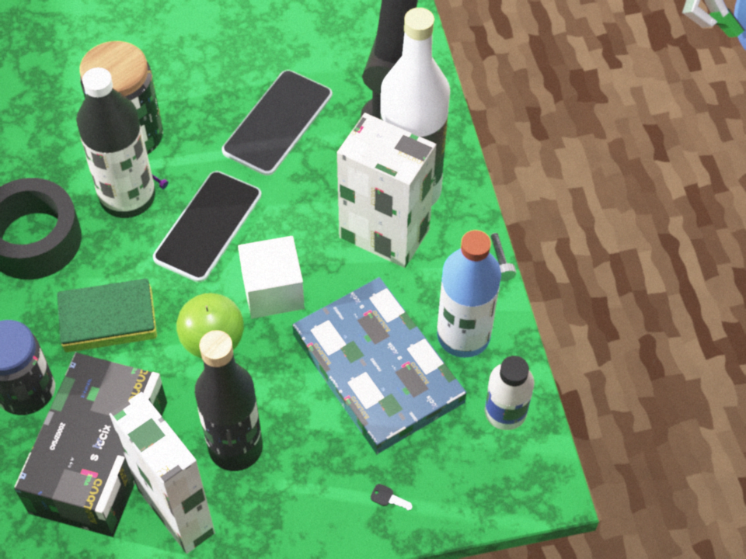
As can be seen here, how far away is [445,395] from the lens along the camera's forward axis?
146.4 cm

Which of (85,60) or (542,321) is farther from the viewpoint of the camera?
(542,321)

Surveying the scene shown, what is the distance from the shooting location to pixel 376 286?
153.5 cm

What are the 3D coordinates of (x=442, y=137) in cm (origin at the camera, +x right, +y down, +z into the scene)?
(7.9, -16.1, 152.4)

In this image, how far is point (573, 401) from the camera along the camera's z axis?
2.481 metres

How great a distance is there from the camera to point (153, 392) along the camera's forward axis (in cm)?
142.1

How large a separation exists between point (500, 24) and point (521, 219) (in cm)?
52.0

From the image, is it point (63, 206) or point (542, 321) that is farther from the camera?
point (542, 321)

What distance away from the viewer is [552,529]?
141.3 centimetres

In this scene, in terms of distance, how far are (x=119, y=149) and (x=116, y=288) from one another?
160 mm

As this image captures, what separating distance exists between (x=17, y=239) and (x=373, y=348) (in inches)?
17.92

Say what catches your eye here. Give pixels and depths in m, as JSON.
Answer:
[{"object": "phone", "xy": [207, 226], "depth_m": 1.600}, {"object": "box", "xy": [378, 365], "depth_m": 1.483}]

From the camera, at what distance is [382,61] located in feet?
5.062

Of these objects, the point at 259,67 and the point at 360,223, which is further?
the point at 259,67

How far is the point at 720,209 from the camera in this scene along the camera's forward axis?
2709 mm

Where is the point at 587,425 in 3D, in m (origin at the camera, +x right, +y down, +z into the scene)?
(0.393, 0.269, 2.456)

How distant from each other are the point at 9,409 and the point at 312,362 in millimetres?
336

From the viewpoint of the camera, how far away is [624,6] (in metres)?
2.994
